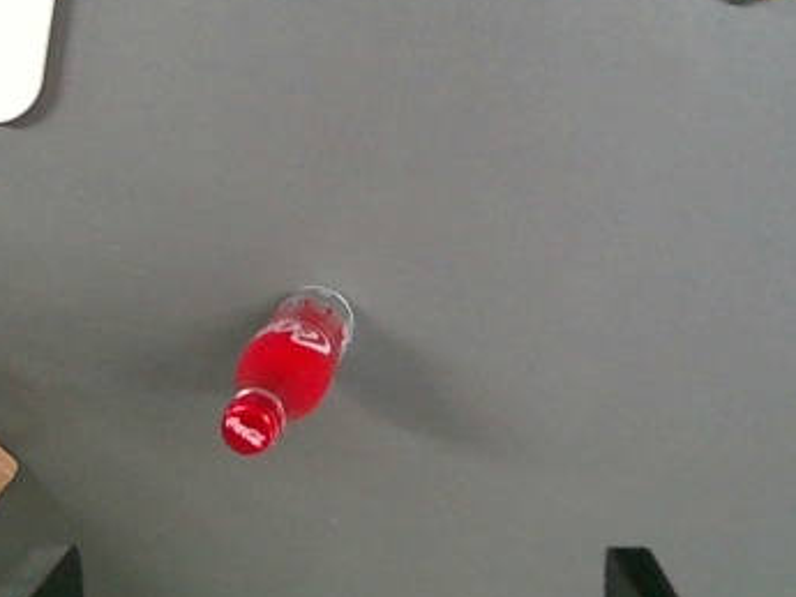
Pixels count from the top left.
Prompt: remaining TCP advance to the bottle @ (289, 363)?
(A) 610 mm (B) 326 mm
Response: (B)

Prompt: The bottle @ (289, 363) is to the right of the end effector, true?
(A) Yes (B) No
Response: (B)

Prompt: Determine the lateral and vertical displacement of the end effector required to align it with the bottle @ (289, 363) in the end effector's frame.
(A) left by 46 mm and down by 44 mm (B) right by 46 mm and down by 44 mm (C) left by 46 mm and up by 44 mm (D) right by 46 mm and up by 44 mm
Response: (A)

